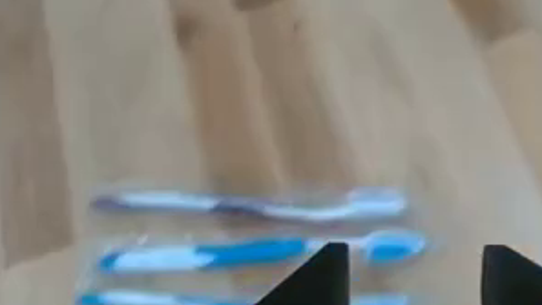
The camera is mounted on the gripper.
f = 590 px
1. Distance of the point at 165,0 relative to the point at 139,88 (inches)? Answer in a sentence.
Measured point to point, the point at 139,88 and the point at 165,0 are 2.6 inches apart.
2. What's the camera depth reading for the point at 61,294 (inches)? Answer in a sentence.
Measured from the camera, the point at 61,294 is 14.3 inches away.
3. Distance of the point at 502,273 from the lens (inches)? Answer in a sentence.
From where the picture was taken, the point at 502,273 is about 3.5 inches away.
